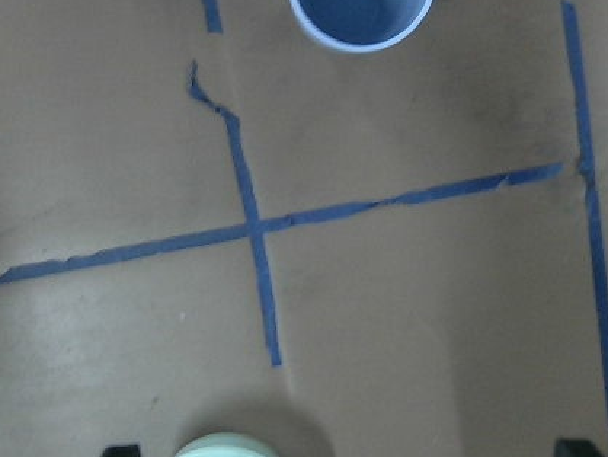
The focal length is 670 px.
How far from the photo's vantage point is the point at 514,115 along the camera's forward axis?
460 millimetres

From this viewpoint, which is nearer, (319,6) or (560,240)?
(319,6)

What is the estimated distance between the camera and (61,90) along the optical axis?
1.468 ft

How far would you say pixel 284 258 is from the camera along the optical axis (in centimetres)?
47.3

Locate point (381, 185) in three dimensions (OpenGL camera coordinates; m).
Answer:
(0.054, 0.030, -0.466)

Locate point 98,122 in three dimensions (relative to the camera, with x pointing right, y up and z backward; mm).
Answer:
(-139, 71, -452)

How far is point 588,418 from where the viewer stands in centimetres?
50.3

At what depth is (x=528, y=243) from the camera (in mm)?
477

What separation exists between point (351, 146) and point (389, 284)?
0.10m

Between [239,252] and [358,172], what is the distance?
0.10 m

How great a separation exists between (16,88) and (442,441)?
39.1 cm

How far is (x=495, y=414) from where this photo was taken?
499mm

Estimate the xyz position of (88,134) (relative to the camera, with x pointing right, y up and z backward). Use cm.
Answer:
(-14.6, 6.4, -45.3)

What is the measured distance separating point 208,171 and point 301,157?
0.07 meters

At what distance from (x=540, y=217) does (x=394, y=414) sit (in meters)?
0.18

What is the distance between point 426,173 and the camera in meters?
0.47

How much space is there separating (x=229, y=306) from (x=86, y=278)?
0.333ft

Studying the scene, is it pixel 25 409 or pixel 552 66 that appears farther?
pixel 25 409

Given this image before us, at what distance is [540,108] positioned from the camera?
460 mm

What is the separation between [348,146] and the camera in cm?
46.0
